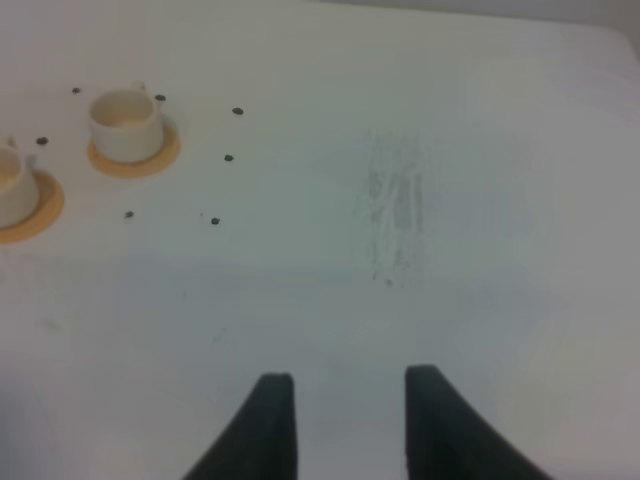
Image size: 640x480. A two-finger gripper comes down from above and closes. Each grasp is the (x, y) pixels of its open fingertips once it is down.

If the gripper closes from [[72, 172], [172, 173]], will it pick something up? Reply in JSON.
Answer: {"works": false, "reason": "slips"}

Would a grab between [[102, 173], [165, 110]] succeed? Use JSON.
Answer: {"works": true}

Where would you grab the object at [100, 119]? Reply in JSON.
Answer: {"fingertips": [[80, 148], [178, 129]]}

